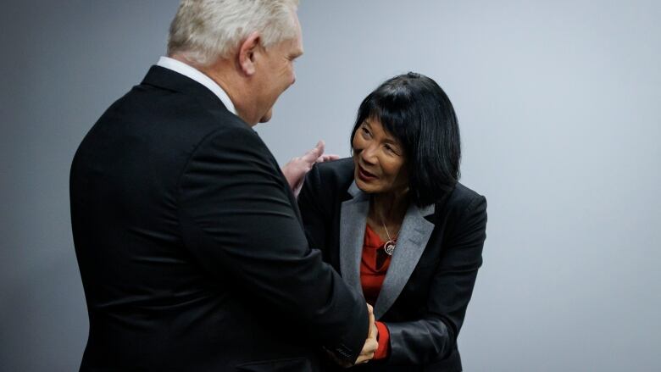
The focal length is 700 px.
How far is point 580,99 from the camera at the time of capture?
2.46 meters

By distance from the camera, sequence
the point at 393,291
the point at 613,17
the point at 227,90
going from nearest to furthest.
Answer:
the point at 227,90 → the point at 393,291 → the point at 613,17

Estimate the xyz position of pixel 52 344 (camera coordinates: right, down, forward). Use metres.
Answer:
(-1.10, 0.63, 2.77)

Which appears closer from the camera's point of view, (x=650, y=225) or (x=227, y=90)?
(x=227, y=90)

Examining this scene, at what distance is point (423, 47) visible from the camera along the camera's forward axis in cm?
248

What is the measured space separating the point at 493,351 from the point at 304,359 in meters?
1.62

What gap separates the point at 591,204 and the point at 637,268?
289 millimetres

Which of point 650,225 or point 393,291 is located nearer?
point 393,291

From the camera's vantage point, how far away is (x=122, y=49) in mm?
2596

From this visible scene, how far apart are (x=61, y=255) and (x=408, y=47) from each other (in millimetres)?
1537

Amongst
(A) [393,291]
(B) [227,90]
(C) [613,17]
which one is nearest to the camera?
(B) [227,90]

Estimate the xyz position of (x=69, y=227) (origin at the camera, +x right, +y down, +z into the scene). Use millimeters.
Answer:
(-1005, 160, 2680)

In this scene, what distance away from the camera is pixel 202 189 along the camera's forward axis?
0.97 meters

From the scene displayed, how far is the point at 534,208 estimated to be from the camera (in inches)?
99.1

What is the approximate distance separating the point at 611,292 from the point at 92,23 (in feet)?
7.05

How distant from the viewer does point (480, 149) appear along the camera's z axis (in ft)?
8.23

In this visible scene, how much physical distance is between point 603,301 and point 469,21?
1128 mm

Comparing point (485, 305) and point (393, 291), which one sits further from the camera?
point (485, 305)

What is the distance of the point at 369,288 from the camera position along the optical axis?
5.58 ft

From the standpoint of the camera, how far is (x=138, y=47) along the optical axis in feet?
8.50

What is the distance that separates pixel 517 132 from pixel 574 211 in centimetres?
35

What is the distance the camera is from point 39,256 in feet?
8.83

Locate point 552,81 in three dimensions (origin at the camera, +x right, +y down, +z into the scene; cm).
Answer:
(78, -37, 245)
